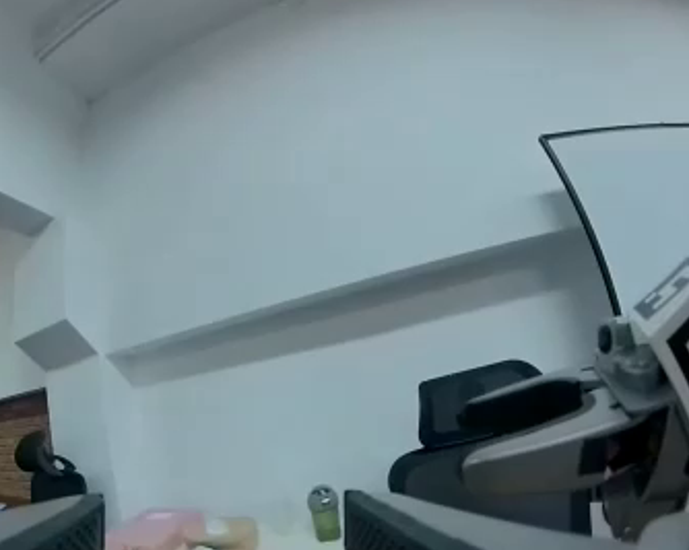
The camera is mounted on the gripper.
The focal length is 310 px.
farther one between pixel (126, 211) and pixel (436, 476): pixel (126, 211)
farther one between pixel (263, 349) and pixel (67, 75): pixel (67, 75)
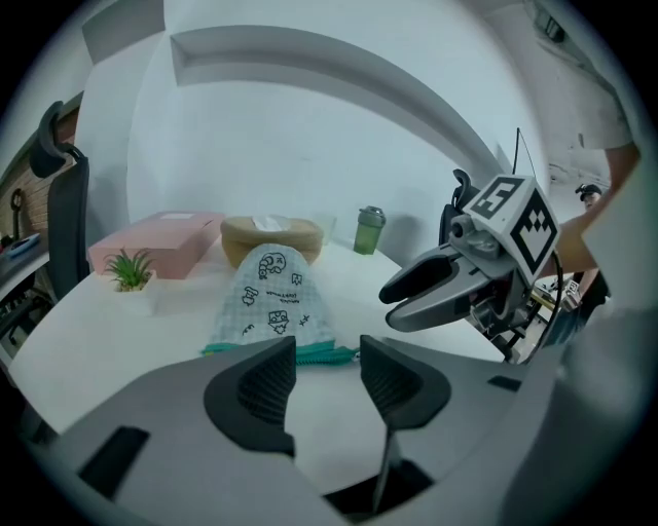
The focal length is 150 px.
farther one between pixel (408, 127) and pixel (469, 245): pixel (408, 127)
farther one between pixel (442, 198) and pixel (260, 165): pixel (442, 198)
